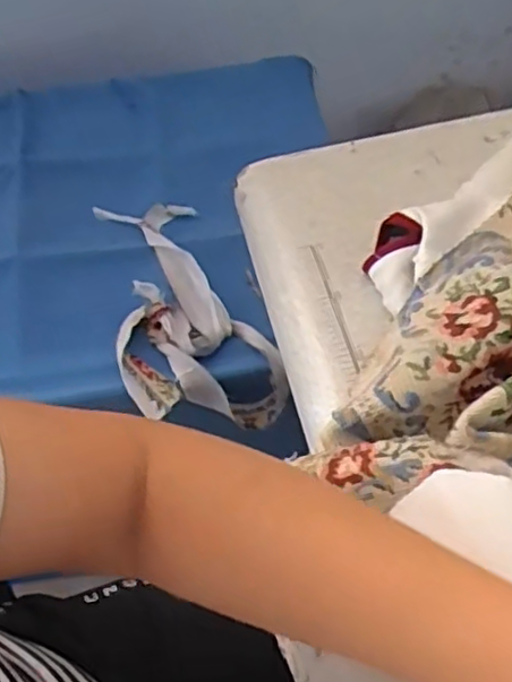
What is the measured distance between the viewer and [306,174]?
60.3 cm

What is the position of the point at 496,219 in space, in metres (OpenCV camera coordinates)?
(0.157, -0.079, 0.473)

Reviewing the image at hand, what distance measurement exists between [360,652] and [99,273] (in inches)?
22.63

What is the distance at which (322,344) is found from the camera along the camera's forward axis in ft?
1.659

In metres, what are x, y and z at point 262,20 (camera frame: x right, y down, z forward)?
(0.010, -0.553, 1.251)

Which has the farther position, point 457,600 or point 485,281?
point 485,281

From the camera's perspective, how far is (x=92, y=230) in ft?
2.731

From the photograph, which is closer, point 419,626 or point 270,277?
point 419,626

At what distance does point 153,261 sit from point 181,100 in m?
0.269

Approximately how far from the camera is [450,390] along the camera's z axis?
415 mm

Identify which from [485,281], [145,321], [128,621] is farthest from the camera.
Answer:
[145,321]

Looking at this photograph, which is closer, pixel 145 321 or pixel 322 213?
pixel 322 213

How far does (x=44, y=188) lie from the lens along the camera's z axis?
2.784 feet

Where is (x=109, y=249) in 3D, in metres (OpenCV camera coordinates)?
(-0.168, -0.105, 0.812)

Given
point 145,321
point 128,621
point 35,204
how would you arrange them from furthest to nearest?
point 35,204 → point 145,321 → point 128,621

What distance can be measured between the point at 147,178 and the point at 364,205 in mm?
388

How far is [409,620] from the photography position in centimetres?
26.6

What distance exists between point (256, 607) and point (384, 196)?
36.7 cm

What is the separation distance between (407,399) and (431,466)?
0.168 ft

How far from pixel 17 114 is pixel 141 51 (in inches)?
18.40

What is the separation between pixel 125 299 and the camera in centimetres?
74.2

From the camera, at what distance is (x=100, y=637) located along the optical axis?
1.763ft

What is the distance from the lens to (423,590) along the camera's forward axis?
0.887 feet
